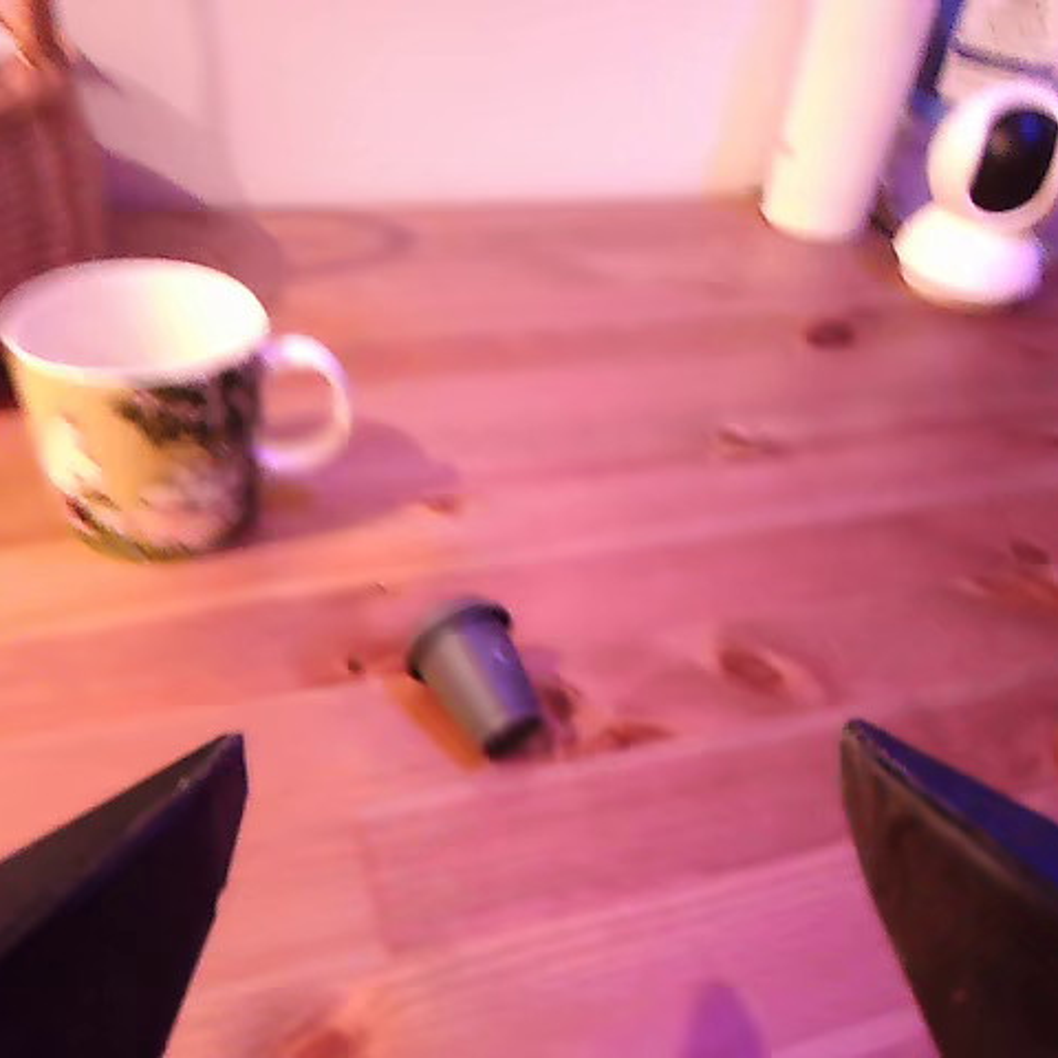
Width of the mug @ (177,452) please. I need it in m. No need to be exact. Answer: Close to 0.10 meters.
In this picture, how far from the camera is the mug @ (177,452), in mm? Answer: 321 millimeters from the camera.
